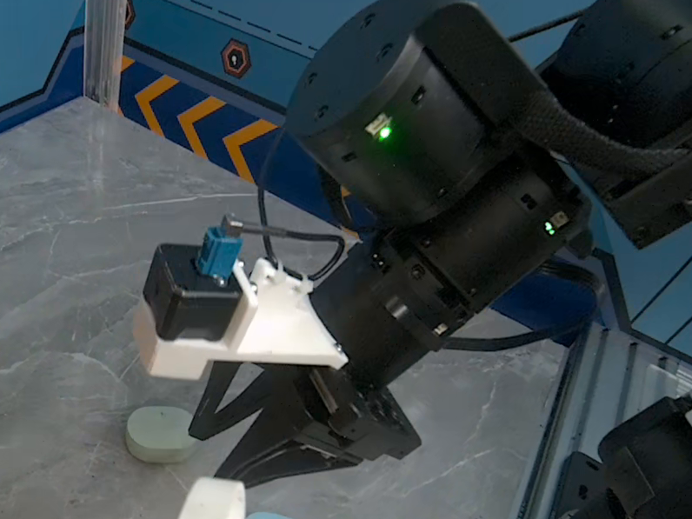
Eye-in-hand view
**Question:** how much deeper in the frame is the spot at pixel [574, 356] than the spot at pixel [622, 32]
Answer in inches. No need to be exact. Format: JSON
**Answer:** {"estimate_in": 19}

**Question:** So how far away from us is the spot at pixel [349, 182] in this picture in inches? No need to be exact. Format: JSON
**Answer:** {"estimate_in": 10}

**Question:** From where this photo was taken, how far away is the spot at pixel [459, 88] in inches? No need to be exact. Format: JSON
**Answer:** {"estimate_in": 10}

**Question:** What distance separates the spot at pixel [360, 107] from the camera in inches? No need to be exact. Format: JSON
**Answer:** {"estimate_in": 9}

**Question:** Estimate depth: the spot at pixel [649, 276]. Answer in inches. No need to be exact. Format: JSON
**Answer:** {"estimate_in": 30}

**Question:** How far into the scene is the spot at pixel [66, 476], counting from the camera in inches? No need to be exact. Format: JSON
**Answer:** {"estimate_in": 16}

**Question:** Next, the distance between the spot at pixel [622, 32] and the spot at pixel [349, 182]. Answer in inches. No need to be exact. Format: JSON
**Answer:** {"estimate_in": 4}

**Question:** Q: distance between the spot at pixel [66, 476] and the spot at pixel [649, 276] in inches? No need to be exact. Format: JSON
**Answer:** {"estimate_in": 25}

